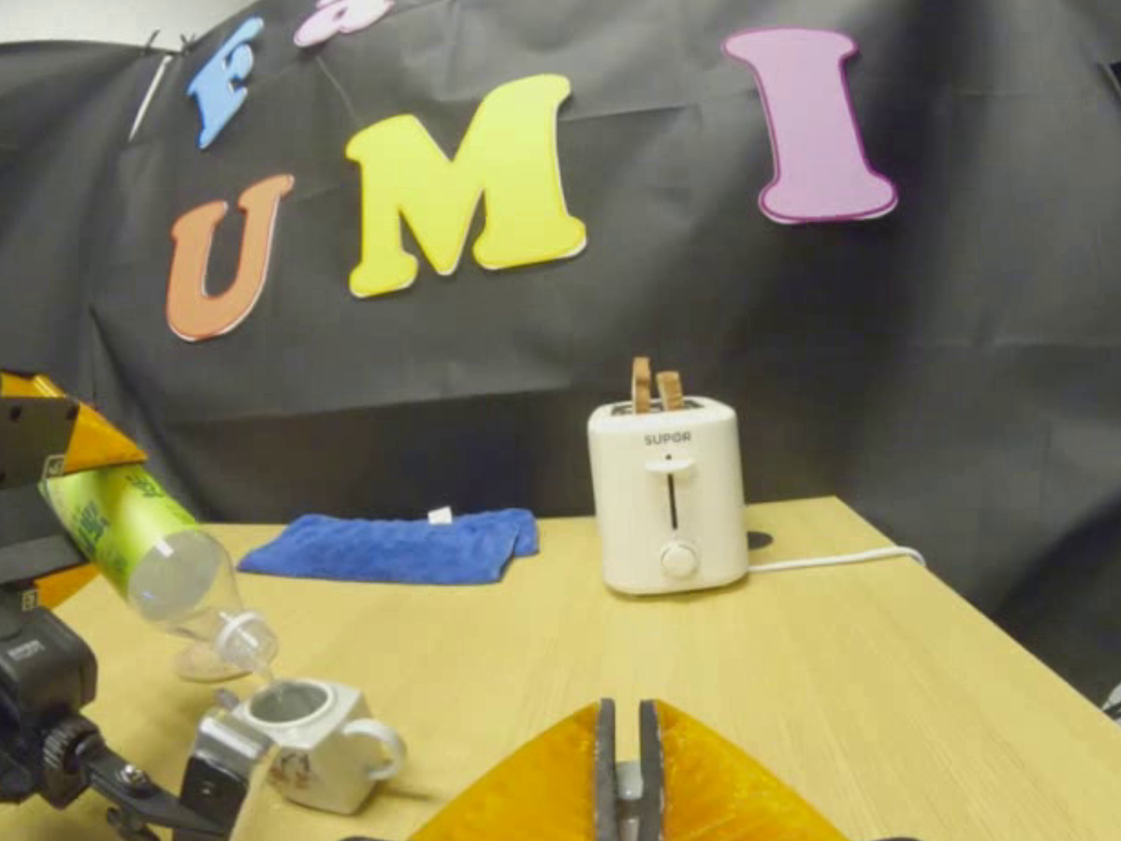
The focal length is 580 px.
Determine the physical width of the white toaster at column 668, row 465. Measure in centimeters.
Something like 12.3 centimeters.
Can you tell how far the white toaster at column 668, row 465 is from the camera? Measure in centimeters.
Roughly 45.7 centimeters from the viewpoint.
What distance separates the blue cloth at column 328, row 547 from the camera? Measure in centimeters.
61.2 centimeters, roughly.
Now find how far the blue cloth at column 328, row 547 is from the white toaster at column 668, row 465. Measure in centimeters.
My estimate is 44.0 centimeters.
